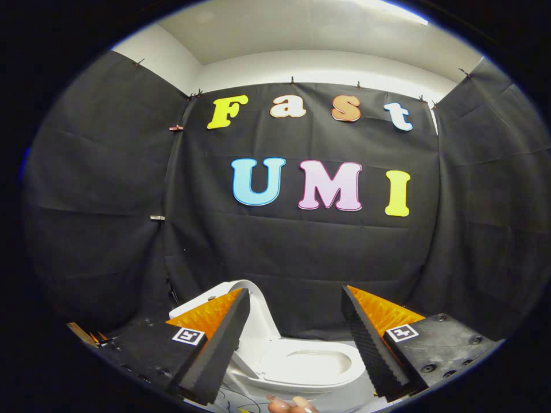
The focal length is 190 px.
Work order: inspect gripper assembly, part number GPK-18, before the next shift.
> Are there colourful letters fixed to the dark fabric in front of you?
Yes, there are.
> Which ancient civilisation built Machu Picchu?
The Inca
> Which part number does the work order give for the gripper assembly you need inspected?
The work order gives part number GPK-18.
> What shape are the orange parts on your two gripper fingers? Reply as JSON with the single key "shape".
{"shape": "triangular"}
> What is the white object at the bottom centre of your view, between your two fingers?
A toilet with its lid up
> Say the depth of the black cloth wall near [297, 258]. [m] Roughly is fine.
About 0.99 m
